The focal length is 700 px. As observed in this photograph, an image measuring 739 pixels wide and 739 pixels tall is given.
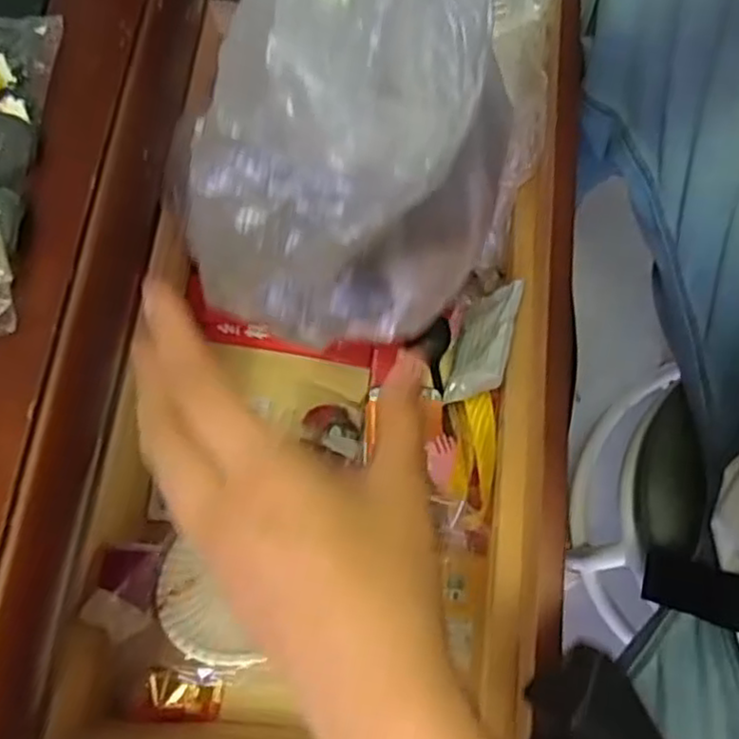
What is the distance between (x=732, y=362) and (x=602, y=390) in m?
0.319

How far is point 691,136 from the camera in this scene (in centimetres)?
43.1

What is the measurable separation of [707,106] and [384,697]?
0.404 metres

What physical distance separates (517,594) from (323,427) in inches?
7.19

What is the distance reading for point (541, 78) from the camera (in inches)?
16.27

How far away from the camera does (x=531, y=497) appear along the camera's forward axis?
377 mm

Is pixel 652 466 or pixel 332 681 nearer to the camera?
pixel 332 681

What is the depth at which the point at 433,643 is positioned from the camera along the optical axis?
0.211 metres

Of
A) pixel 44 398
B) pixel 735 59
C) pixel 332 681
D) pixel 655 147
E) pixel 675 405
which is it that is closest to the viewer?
pixel 332 681

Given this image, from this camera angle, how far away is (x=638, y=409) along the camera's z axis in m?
0.691

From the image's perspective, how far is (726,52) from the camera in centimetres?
40.4

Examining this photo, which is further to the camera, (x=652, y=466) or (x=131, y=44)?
(x=652, y=466)

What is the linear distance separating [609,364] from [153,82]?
588 millimetres

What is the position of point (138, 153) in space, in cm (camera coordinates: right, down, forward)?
(-9.6, -9.5, 32.3)

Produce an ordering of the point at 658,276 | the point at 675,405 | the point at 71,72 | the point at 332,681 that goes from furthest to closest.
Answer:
the point at 675,405 → the point at 658,276 → the point at 71,72 → the point at 332,681

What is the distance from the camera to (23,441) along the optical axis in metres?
0.282

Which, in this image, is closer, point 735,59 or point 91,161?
point 91,161

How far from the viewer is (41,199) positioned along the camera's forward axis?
0.303 meters

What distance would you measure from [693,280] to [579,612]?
14.59 inches

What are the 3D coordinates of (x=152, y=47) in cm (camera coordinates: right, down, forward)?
(-9.1, -14.3, 32.6)

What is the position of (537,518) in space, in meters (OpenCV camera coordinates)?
(0.093, 0.079, 0.365)

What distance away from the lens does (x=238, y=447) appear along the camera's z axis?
0.727 feet

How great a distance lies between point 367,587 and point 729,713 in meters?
0.292
